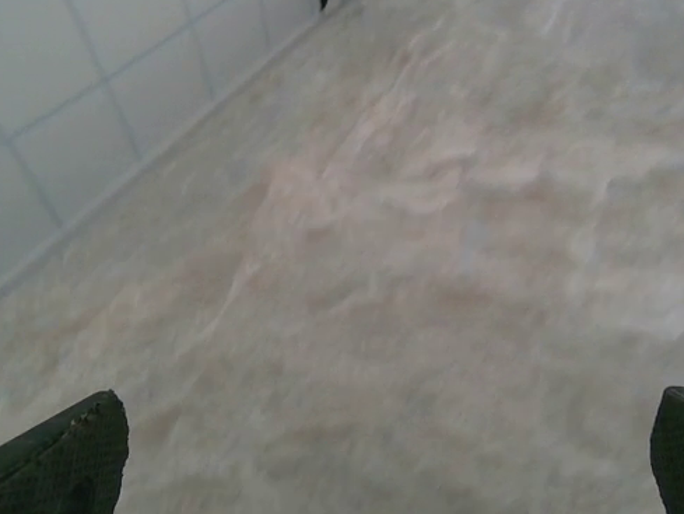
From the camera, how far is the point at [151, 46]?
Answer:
Depth: 36.6 cm.
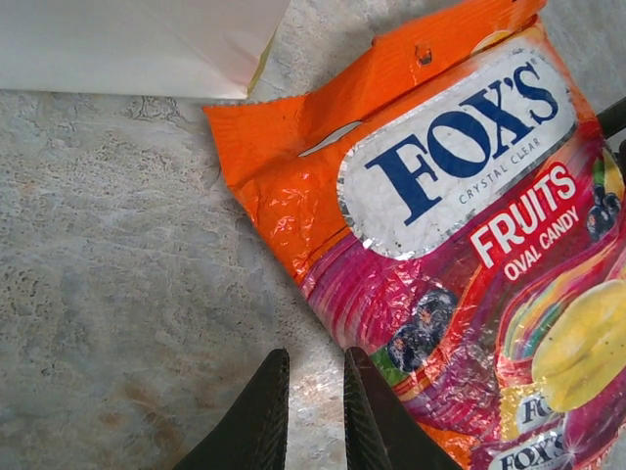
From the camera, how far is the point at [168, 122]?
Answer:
Depth: 9.9 cm.
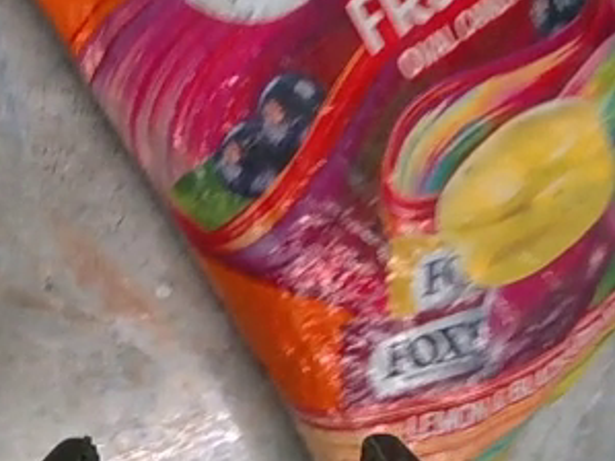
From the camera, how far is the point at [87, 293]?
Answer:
Depth: 14.0 cm.
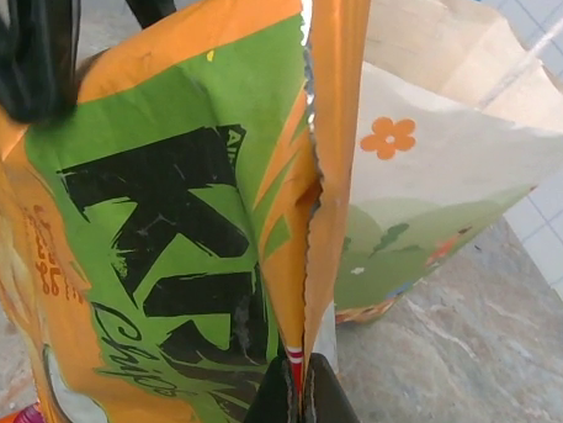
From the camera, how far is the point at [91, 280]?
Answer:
Depth: 12.2 cm.
